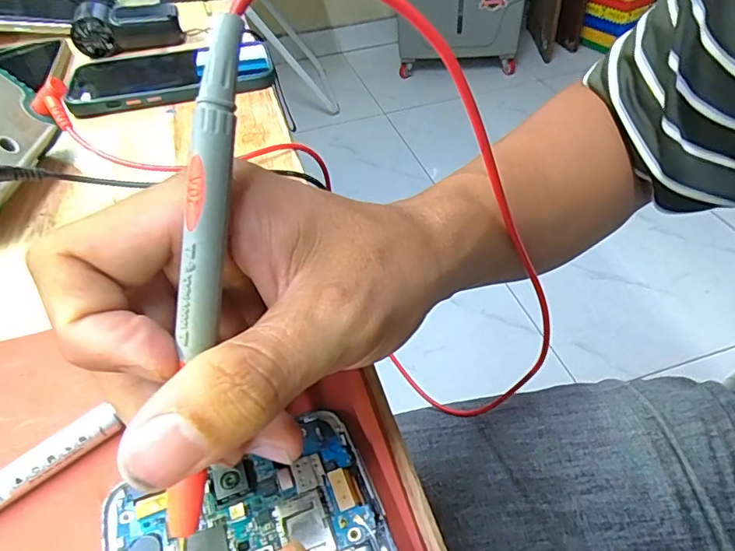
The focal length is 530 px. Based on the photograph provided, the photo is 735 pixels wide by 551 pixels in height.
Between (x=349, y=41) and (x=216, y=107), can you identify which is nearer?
(x=216, y=107)

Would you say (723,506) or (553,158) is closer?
(553,158)

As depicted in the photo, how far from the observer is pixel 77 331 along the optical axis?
121mm

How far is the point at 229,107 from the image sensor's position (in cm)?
12.5

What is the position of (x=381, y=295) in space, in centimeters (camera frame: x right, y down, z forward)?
(0.4, 0.6, 14.6)

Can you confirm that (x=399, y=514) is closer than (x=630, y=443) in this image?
Yes

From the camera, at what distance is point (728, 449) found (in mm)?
324

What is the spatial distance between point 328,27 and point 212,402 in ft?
8.454

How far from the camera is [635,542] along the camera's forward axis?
31.0 cm

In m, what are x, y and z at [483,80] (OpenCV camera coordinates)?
(0.448, -0.750, 2.020)

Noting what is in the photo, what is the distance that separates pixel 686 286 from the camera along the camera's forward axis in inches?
47.03

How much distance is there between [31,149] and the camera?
29.6 centimetres

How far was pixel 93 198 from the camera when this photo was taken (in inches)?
12.01

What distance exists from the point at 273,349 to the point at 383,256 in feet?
0.151

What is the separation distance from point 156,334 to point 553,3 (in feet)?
7.299

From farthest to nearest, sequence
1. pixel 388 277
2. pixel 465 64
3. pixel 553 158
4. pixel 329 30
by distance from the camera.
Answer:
pixel 329 30, pixel 465 64, pixel 553 158, pixel 388 277

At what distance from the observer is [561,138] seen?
0.942ft

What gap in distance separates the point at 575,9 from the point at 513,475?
216.9 cm

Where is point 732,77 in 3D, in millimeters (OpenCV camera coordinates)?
(176, -95, 253)

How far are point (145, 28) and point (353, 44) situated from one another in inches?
85.09

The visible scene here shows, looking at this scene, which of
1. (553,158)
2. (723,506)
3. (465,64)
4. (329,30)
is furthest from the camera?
(329,30)

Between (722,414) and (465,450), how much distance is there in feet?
0.550

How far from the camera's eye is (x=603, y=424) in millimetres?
346
